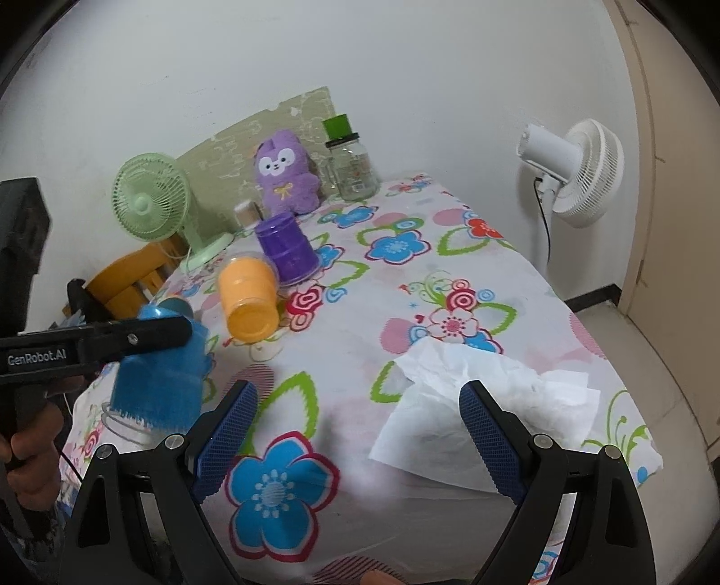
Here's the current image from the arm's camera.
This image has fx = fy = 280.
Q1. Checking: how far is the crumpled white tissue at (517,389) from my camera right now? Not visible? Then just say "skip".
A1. ~141 millimeters

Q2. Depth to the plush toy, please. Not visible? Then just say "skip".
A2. ~552 millimeters

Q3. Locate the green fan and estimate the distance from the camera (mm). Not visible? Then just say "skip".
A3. (149,203), 445 millimeters

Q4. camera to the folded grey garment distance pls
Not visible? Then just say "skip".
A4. skip

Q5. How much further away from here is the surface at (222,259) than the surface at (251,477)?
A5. ~400 millimeters

